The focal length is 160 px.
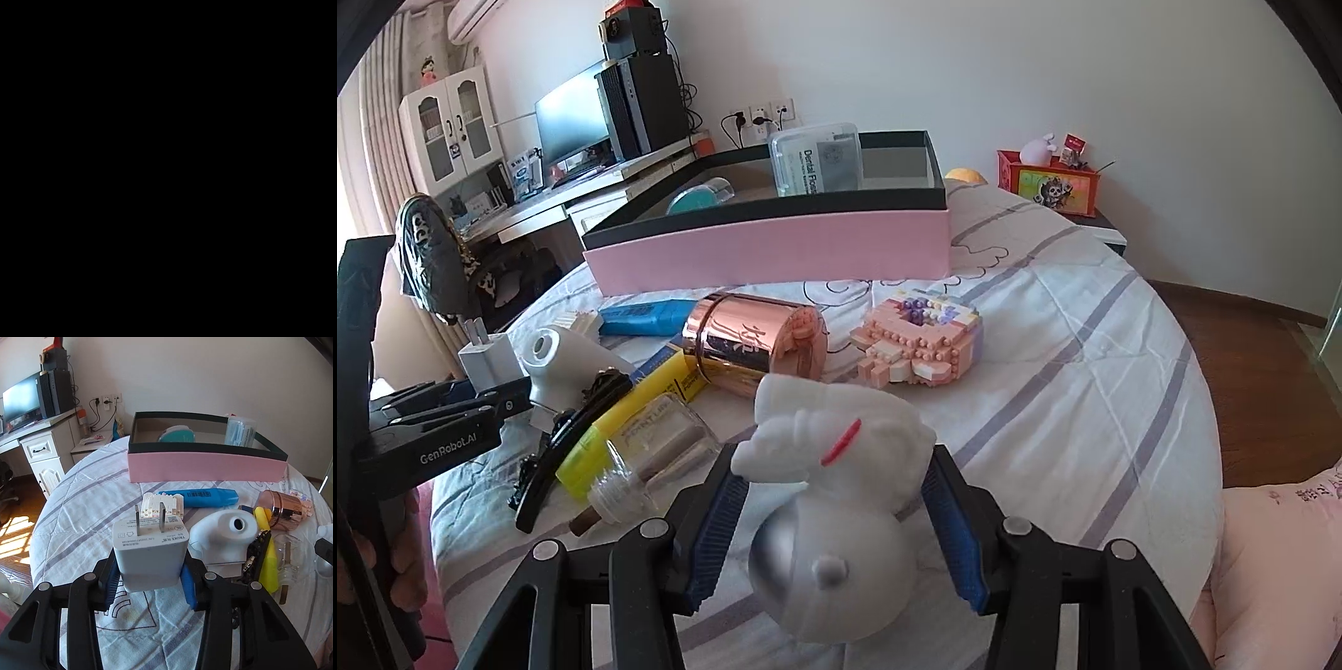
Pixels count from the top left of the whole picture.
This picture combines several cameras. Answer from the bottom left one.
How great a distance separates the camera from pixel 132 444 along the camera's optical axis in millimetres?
187

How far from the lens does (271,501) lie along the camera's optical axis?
0.509ft

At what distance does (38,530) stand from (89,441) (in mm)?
1111

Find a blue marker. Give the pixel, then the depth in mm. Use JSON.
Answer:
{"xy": [200, 497], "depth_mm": 185}

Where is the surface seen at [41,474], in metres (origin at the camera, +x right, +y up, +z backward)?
(-0.913, 0.221, -0.882)

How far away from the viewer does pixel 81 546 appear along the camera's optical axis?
0.14 metres

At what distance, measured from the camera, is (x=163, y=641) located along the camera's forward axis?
0.08 meters

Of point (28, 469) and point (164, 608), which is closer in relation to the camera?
point (164, 608)

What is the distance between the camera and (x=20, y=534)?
0.88m

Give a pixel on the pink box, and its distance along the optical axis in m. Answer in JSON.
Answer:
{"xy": [205, 465], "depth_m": 0.217}

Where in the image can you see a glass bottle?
(287, 557)

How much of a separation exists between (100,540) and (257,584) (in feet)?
0.46

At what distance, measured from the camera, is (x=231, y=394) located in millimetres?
1128

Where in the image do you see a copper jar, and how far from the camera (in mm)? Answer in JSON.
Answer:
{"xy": [282, 511], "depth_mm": 146}

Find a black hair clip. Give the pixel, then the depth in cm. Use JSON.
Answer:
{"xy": [254, 557], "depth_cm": 11.6}

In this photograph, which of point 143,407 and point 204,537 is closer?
point 204,537

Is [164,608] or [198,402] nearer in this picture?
[164,608]

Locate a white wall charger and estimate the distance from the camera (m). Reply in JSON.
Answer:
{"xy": [150, 549], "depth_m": 0.078}

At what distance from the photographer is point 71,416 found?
3.042 feet

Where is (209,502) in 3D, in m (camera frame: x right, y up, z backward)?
(0.052, 0.001, -0.185)

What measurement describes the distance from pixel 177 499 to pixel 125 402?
1.33 metres

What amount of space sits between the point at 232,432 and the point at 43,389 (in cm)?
122.7

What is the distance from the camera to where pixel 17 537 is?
0.85 m
